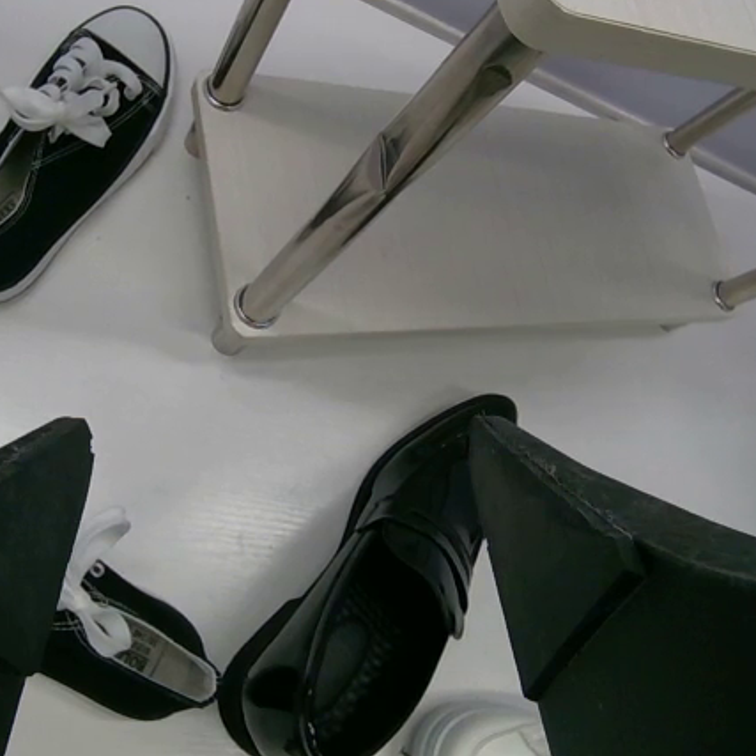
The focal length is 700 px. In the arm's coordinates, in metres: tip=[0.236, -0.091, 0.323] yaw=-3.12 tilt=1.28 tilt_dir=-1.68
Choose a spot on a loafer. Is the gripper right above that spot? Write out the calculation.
Loafer: pixel (333, 673)
Going straight down, the gripper lands at: (119, 535)
Gap right in the image: about 0.126 m
Gap up in the image: about -0.067 m
Image right, in the arm's axes = (cos(yaw), sin(yaw)) = (cos(-3.12), sin(-3.12)) = (-1.000, -0.022)
Image up, in the arm's axes = (-sin(yaw), cos(yaw)) = (0.022, -1.000)
Move = gap right * image right + gap up * image up = 0.126 * (-1.000, -0.022) + (-0.067) * (0.022, -1.000) = (-0.127, 0.064) m
Target = tip + move = (0.236, -0.091) + (-0.127, 0.064) = (0.109, -0.027) m
Distance to move = sqrt((-0.127)^2 + 0.064^2) = 0.142 m
Lined up (within 0.02 m)? 0.142 >= 0.02, so no
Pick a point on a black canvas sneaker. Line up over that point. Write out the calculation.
Black canvas sneaker: pixel (85, 124)
Going straight down, the gripper lands at: (119, 535)
Gap right in the image: about -0.039 m
Gap up in the image: about 0.251 m
Image right, in the arm's axes = (cos(yaw), sin(yaw)) = (cos(-3.12), sin(-3.12)) = (-1.000, -0.022)
Image up, in the arm's axes = (-sin(yaw), cos(yaw)) = (0.022, -1.000)
Move = gap right * image right + gap up * image up = -0.039 * (-1.000, -0.022) + 0.251 * (0.022, -1.000) = (0.045, -0.250) m
Target = tip + move = (0.236, -0.091) + (0.045, -0.250) = (0.281, -0.341) m
Distance to move = sqrt(0.045^2 + (-0.250)^2) = 0.254 m
Lined up before the move (within 0.02 m)? 0.254 >= 0.02, so no
